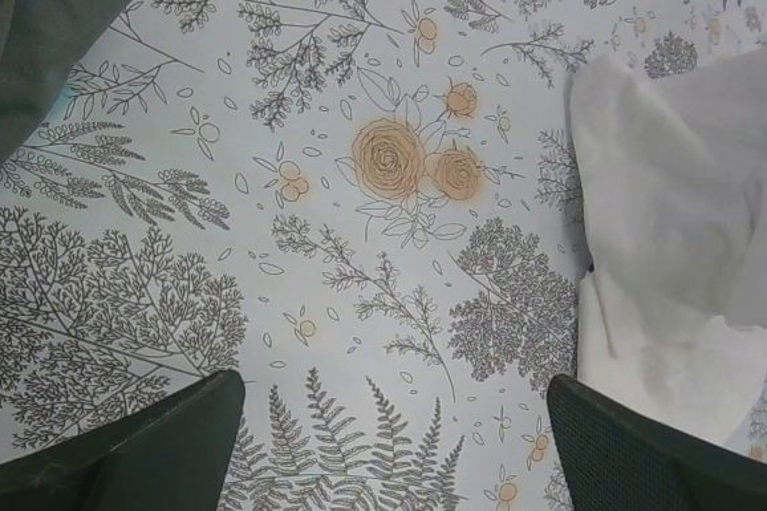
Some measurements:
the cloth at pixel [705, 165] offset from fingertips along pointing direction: 164 millimeters
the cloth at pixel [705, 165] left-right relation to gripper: right
